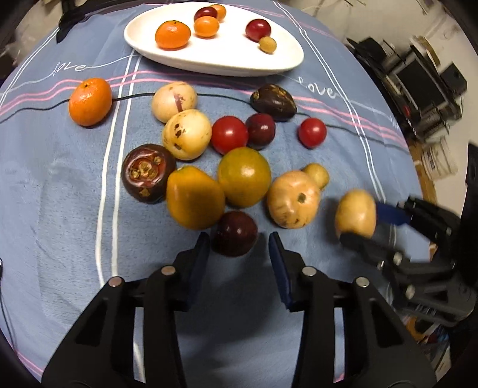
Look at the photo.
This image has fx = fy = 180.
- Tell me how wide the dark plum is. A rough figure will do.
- 3 cm
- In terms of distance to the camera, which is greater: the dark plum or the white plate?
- The white plate
